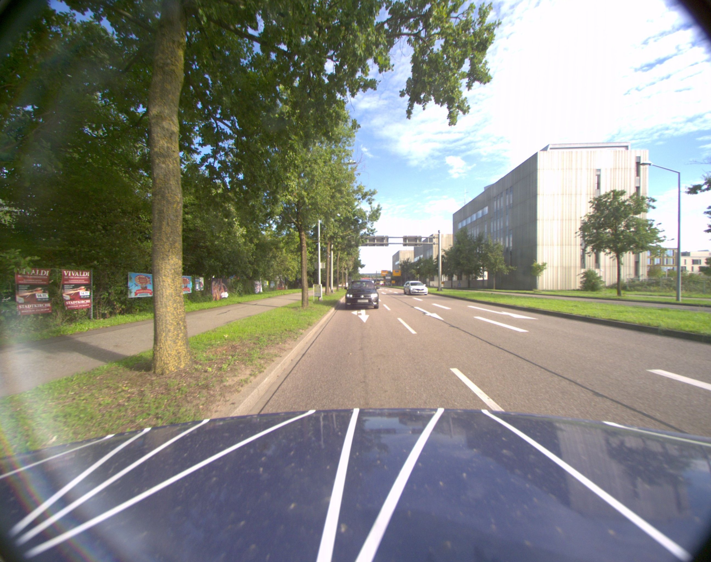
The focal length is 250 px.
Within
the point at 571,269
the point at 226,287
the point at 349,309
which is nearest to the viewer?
the point at 349,309

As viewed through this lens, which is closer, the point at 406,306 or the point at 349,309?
the point at 349,309

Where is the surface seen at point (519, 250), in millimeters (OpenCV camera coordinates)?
(30583, -6242, 46824)

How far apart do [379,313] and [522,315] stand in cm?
640

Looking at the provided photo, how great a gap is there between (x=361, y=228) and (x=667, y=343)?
65.5 ft

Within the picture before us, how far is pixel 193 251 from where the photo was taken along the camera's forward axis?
61.5 ft

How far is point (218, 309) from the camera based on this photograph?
13090mm

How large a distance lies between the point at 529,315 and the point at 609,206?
2052cm

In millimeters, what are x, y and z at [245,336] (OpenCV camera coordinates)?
(-3145, 1490, 7035)

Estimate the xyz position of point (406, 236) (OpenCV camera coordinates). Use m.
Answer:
(5.68, -5.47, 28.91)

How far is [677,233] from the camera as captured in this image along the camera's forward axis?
720 inches

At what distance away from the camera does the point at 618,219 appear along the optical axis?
69.3ft

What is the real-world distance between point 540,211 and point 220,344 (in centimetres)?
5133

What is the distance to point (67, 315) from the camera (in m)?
7.31

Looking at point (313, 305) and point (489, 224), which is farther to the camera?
point (489, 224)

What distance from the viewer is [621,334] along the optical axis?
280 inches

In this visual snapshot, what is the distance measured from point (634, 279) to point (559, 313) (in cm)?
4943

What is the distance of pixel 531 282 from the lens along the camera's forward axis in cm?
4365

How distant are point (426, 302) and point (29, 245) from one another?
64.3ft

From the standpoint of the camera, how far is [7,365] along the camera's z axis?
467 cm

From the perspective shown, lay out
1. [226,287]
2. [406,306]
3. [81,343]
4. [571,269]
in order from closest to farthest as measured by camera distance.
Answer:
[81,343]
[406,306]
[226,287]
[571,269]

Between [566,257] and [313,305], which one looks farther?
[566,257]

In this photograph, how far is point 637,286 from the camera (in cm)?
3727
